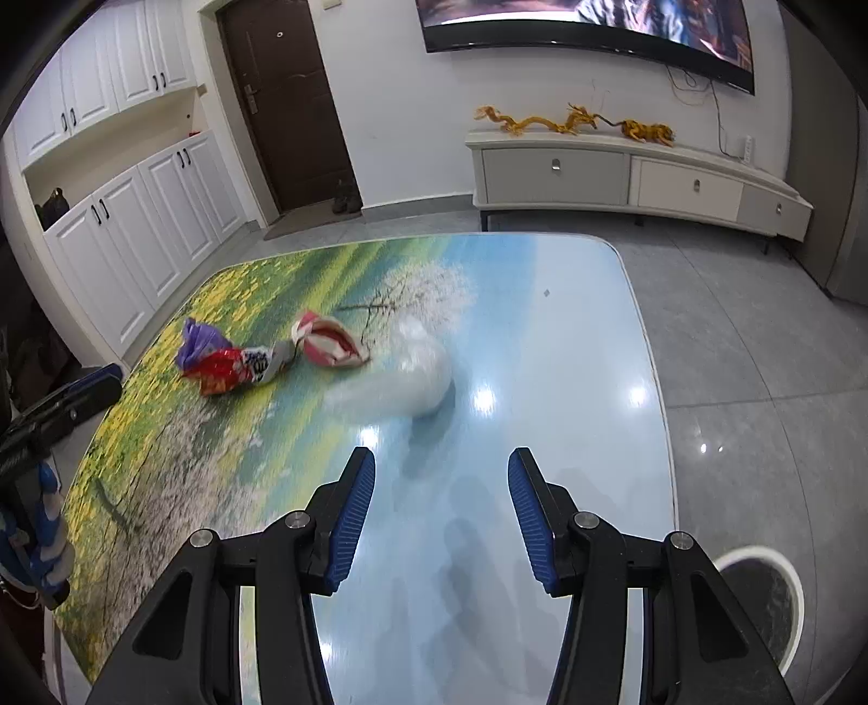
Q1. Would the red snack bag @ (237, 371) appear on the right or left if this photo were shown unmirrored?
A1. left

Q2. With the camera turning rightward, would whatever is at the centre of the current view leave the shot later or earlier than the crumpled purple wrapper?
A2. later

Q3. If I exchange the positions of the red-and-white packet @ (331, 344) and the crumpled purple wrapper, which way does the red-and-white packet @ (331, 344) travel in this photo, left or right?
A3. left

